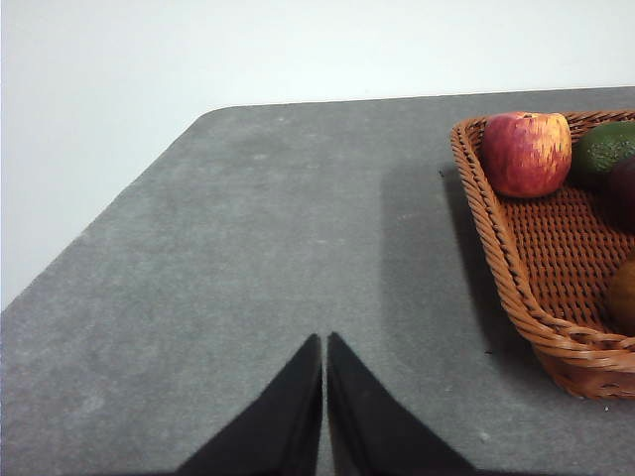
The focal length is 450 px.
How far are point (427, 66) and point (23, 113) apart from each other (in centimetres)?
65.8

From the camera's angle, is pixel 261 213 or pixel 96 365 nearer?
pixel 96 365

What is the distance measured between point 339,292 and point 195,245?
142 millimetres

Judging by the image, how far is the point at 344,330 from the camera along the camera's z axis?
0.289m

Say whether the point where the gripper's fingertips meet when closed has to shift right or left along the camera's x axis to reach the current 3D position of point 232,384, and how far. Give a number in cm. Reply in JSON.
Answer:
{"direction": "left", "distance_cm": 5.4}

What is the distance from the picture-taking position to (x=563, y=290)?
290 millimetres

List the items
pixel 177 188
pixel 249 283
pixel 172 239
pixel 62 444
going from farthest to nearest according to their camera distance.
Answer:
1. pixel 177 188
2. pixel 172 239
3. pixel 249 283
4. pixel 62 444

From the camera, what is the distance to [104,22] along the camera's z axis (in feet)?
2.219

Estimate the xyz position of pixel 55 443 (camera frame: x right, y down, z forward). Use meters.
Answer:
(-0.141, 0.107, 0.236)

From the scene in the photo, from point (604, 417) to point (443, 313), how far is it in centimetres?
10.2

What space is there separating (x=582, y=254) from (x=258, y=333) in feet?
0.759

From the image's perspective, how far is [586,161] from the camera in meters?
0.372

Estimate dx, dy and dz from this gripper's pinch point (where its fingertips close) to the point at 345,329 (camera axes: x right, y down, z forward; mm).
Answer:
(12, 29, 166)

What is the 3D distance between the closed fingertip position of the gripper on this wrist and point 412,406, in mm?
138

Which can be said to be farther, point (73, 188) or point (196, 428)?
point (73, 188)

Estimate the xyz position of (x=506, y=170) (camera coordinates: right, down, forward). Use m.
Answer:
(0.145, -0.055, 0.362)

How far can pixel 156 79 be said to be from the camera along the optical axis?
712mm

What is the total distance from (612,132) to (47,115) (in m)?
0.800

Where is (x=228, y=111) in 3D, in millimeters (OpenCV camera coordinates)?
(-157, -207, 735)

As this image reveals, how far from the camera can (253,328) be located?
0.296m

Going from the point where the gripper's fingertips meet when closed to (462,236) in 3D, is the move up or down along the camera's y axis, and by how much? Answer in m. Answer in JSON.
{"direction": "up", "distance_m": 0.031}

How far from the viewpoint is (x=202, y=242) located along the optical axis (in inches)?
15.36

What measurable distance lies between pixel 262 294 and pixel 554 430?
19.6cm

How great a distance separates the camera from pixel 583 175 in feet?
1.240

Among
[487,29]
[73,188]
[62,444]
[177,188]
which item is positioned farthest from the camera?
[73,188]

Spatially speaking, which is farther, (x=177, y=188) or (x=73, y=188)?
(x=73, y=188)

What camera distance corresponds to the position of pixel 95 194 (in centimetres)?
81.8
